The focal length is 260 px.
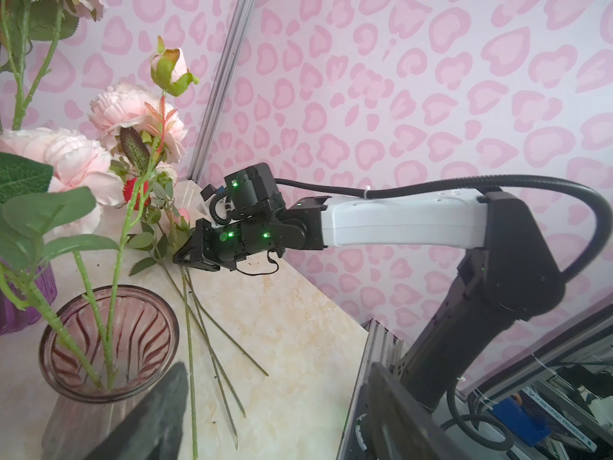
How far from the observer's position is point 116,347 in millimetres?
224

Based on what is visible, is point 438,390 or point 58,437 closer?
point 58,437

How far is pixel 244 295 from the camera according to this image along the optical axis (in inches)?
23.03

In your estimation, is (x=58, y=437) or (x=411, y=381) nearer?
(x=58, y=437)

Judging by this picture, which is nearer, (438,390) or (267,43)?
(438,390)

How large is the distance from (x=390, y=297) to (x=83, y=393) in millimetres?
717

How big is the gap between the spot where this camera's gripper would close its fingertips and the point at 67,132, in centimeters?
18.4

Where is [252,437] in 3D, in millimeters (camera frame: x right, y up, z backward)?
(-84, -298, -389)

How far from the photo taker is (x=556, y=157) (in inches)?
22.27

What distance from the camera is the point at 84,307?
0.651 ft

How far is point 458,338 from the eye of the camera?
32.5cm

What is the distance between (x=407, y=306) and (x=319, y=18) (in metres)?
0.724

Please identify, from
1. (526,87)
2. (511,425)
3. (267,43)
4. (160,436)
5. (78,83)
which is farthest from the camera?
(511,425)

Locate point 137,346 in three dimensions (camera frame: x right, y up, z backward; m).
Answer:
(-0.165, -0.106, -0.233)

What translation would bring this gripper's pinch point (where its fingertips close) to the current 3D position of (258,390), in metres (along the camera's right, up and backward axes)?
(-0.074, -0.213, -0.352)

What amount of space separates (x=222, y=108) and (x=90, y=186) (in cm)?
72.5

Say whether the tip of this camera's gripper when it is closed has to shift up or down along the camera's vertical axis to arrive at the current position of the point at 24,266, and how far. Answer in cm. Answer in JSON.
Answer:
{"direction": "up", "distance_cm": 3.2}

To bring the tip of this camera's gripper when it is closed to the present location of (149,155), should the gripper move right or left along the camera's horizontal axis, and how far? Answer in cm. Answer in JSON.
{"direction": "left", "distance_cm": 11.6}

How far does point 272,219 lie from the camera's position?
1.220ft

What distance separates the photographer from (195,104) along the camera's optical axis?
0.708m

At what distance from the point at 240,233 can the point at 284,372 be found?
0.281 metres

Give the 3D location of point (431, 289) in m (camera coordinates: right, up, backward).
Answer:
(0.318, -0.146, -0.715)

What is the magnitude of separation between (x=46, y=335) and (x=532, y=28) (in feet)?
2.663

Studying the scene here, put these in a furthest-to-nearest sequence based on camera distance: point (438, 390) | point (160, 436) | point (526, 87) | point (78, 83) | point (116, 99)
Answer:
point (526, 87), point (78, 83), point (438, 390), point (116, 99), point (160, 436)

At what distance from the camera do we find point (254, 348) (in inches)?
19.67

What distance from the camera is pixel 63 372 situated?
165mm

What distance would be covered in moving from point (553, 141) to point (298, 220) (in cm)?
54.7
